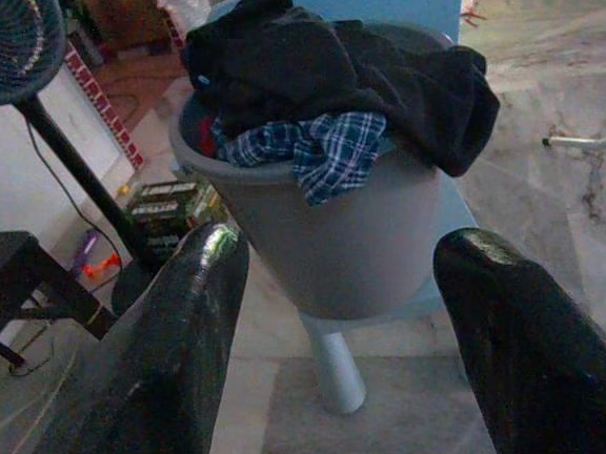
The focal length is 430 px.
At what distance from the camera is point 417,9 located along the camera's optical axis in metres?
0.586

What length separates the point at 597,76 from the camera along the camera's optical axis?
1274mm

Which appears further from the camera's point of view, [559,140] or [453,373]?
[559,140]

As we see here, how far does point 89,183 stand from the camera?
0.919 meters

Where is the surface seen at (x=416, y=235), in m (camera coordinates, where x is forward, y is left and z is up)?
(0.469, -0.127, -0.011)

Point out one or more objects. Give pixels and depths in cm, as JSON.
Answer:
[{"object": "blue checked cloth", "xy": [332, 150], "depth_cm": 30.0}]

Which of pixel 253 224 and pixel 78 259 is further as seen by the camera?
pixel 78 259

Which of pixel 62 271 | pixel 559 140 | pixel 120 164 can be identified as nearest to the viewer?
pixel 62 271

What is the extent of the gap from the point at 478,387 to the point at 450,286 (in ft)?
0.071

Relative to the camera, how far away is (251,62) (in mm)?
378

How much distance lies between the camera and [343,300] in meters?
0.516

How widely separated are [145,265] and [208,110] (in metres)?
0.747

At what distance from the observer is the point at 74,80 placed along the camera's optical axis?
1351mm

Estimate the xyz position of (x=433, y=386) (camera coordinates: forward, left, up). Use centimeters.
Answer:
(77.2, -24.3, -29.6)

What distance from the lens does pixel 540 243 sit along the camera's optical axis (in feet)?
3.034

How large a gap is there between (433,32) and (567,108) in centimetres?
97.8

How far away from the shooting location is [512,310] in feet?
0.220

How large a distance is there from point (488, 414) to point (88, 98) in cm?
157.9
